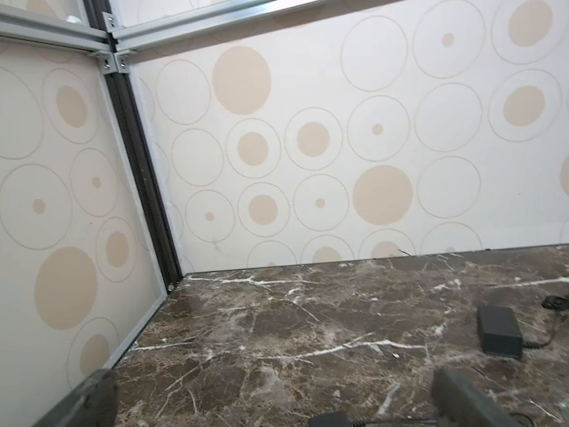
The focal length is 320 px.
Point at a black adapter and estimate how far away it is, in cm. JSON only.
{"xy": [498, 326], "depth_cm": 34.3}
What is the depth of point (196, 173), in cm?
62.8
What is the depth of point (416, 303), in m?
0.442
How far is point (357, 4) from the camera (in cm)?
50.1
